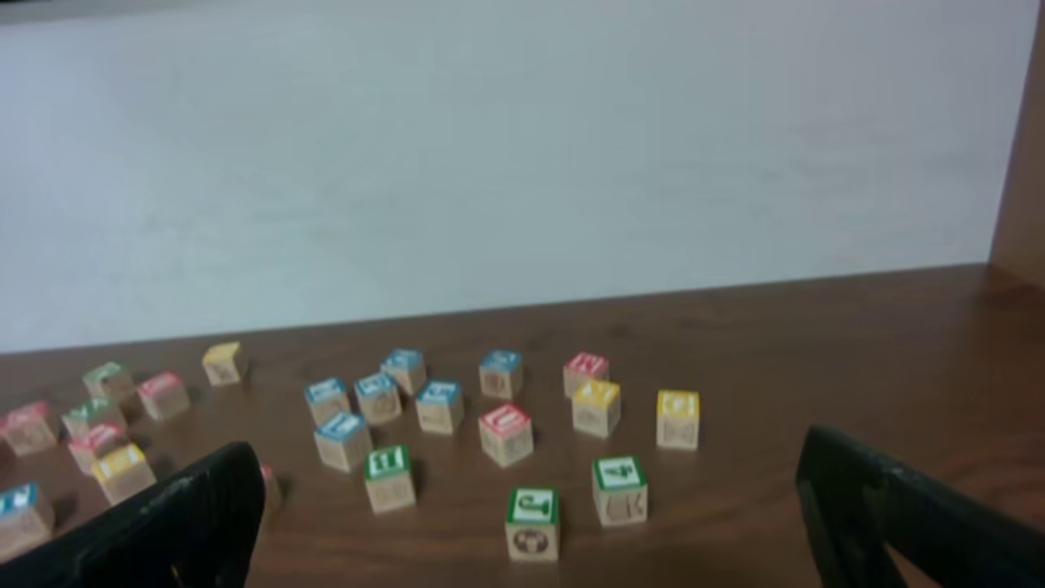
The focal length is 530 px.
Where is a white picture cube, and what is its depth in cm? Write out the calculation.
Position in the image: (343, 433)
Opposite edges: (336, 414), (351, 471)
Size in pixels = √((351 - 336)² + (471 - 414)²) = 59 px
True size ≈ 4.6 cm
Distance = focal length × true size / size in pixels = 530 × 4.6 / 59 = 41.3 cm
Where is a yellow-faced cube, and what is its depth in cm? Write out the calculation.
Position in the image: (676, 402)
Opposite edges: (677, 446), (680, 390)
Size in pixels = √((680 - 677)² + (446 - 390)²) = 56 px
True size ≈ 4.2 cm
Distance = focal length × true size / size in pixels = 530 × 4.2 / 56 = 39.8 cm
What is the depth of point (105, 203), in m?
0.592
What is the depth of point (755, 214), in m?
0.615
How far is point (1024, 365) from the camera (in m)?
0.457
